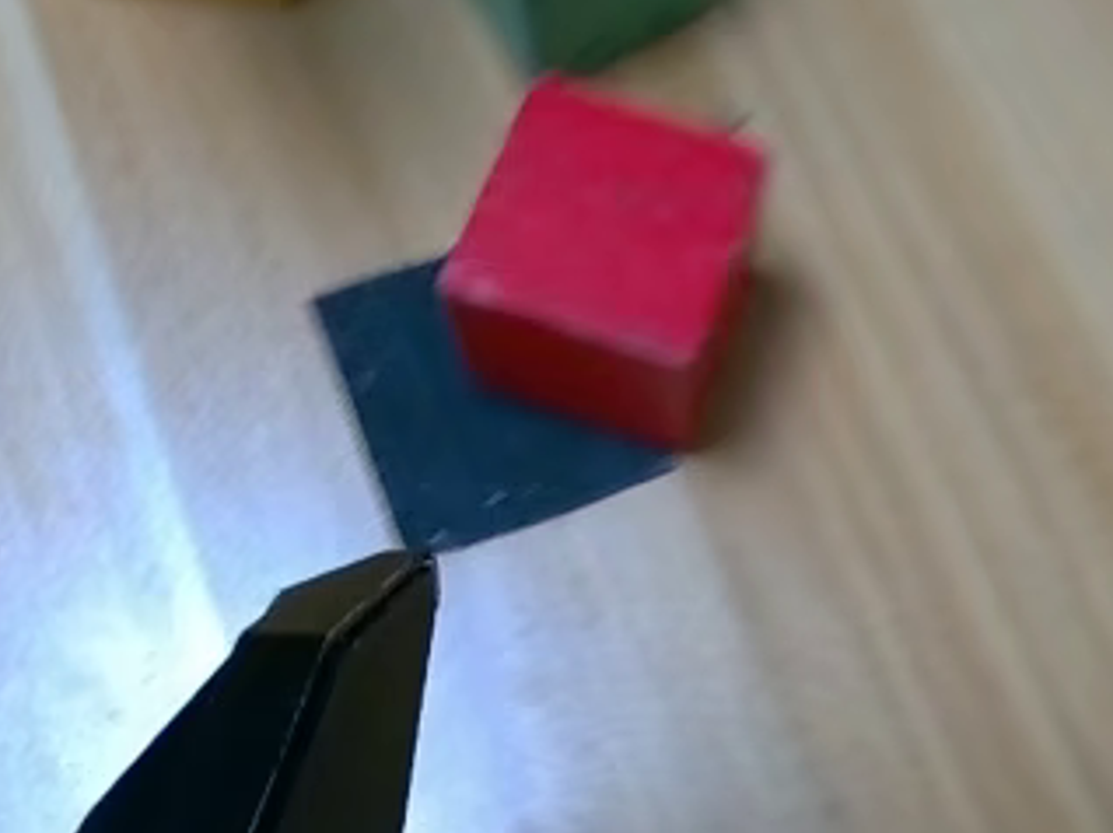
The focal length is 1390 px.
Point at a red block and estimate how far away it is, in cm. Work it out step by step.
Pixel: (600, 267)
Opposite edges: (552, 406), (649, 114)
Size in pixels = sqrt((649 - 552)^2 + (406 - 114)^2) = 308 px
Physical size ≈ 4.9 cm
Distance from the camera = focal length * physical size / size in pixels = 1390 * 4.9 / 308 = 22.1 cm
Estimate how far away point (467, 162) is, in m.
0.251
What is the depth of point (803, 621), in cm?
22.8
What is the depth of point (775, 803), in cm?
21.9
